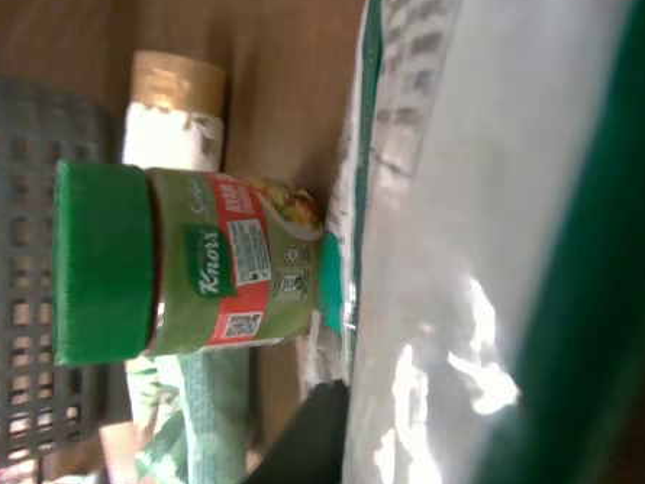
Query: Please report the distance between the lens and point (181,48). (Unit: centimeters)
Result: about 38.3cm
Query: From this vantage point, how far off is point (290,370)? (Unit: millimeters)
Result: about 206mm
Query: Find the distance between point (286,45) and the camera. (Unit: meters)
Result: about 0.218m
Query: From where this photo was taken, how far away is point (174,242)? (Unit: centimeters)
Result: about 15.3cm
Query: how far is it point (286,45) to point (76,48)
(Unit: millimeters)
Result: about 770mm
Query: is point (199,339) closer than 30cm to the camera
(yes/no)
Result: yes
